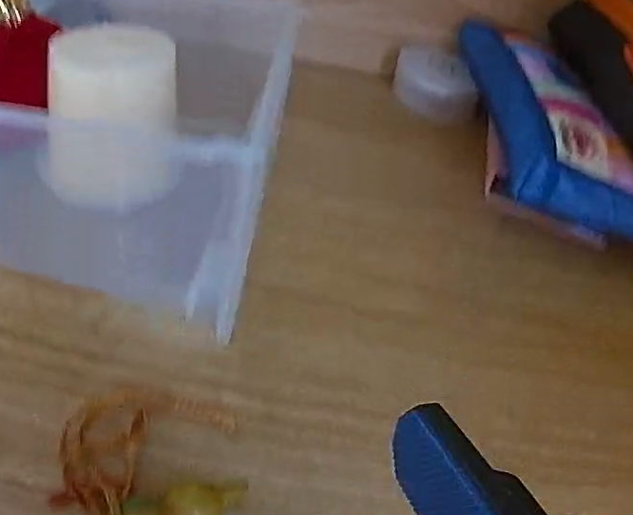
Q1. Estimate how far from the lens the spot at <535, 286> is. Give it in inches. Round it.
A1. roughly 11 inches

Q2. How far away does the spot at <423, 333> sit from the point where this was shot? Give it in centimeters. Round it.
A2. roughly 24 centimeters

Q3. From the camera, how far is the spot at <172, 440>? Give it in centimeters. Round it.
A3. roughly 17 centimeters

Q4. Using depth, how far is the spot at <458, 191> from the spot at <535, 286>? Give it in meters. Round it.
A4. roughly 0.08 meters

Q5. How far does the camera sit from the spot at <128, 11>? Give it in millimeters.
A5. roughly 284 millimeters

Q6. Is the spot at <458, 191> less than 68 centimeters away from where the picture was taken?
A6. yes

